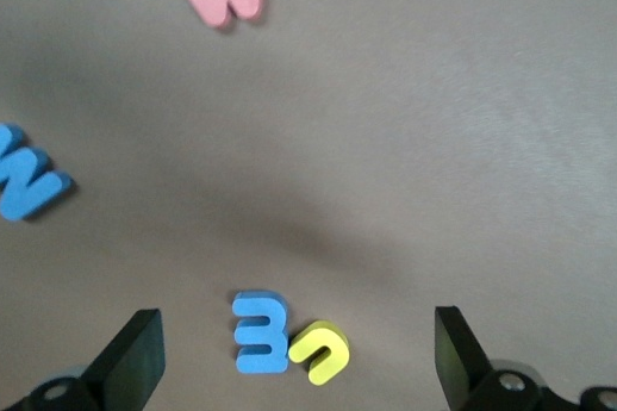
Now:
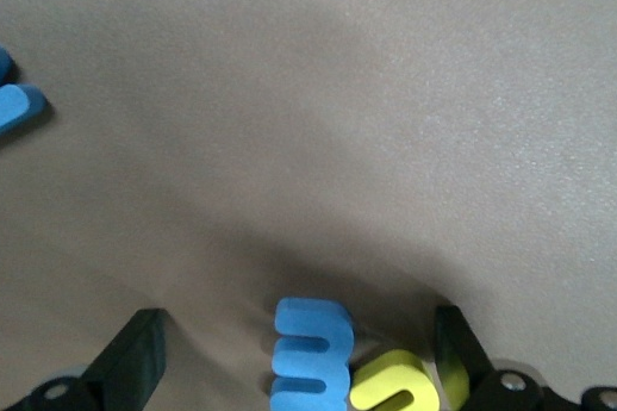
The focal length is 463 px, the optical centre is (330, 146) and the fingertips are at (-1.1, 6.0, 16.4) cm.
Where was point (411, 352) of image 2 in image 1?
[329, 320]
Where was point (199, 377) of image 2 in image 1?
[188, 352]
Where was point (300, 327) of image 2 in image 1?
[251, 310]
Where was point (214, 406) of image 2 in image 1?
[201, 372]
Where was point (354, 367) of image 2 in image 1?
[292, 335]
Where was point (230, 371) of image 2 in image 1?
[209, 345]
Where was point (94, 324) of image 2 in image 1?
[103, 324]
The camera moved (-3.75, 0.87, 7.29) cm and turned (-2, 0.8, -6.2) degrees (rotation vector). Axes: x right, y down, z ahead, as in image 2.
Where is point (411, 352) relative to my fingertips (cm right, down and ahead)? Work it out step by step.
In image 1: (329, 320)
Lens distortion: small
Corrected for the turn = (329, 320) rotated by (2, -0.8, 6.2) degrees = (305, 300)
Disparity in x = 305 - 411 = -106 px
Pixels from centre = 305 - 330 = -25 px
Depth = (focal length * move right - pixels from centre * move ahead) / disparity = (463 * (-3.75) - (-25) * 7.29) / (-106) = (-1736.25 - (-182.25)) / (-106) = -1554 / (-106) = 14.7 cm
Right of the camera = (x - centre x) * depth / focal length = (411 - 330) * 14.7 / 463 = 2.6 cm
Down from the camera = (y - centre y) * depth / focal length = (352 - 146) * 14.7 / 463 = 6.5 cm
From the fingertips = (right, down, depth) - fingertips = (2.6, 6.5, 14.7) - (-1.1, 6.0, 16.4) = (3.7, 0.5, -1.7) cm
If I closed now, would that point be between the fingertips? maybe
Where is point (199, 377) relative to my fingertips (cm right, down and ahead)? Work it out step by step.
In image 1: (188, 352)
Lens distortion: small
Corrected for the turn = (188, 352) rotated by (2, -0.8, 6.2) degrees = (163, 317)
Disparity in y = 317 - 377 = -60 px
Pixels from centre = 317 - 146 = 171 px
Depth = (focal length * move down - pixels from centre * move ahead) / disparity = (463 * 0.87 - 171 * 7.29) / (-60) = (402.81 - 1246.59) / (-60) = -843.78 / (-60) = 14.1 cm
Right of the camera = (x - centre x) * depth / focal length = (199 - 330) * 14.1 / 463 = -4.0 cm
Down from the camera = (y - centre y) * depth / focal length = (377 - 146) * 14.1 / 463 = 7.0 cm
From the fingertips = (right, down, depth) - fingertips = (-4.0, 7.0, 14.1) - (-1.1, 6.0, 16.4) = (-2.9, 1.0, -2.3) cm
If I closed now, would that point be between the fingertips? maybe
